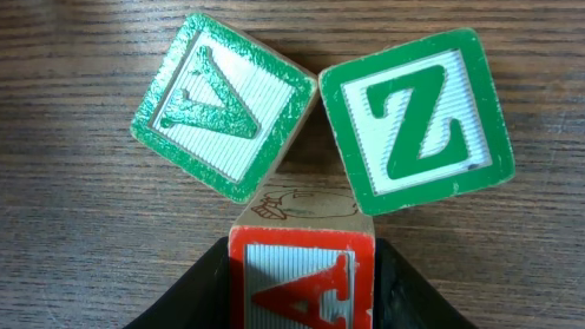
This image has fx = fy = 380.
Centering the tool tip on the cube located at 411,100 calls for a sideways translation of 2 cm to the right.
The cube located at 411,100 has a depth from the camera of 7 cm.
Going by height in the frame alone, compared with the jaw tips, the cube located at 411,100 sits higher.
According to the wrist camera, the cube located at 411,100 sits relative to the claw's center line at 4 cm up.
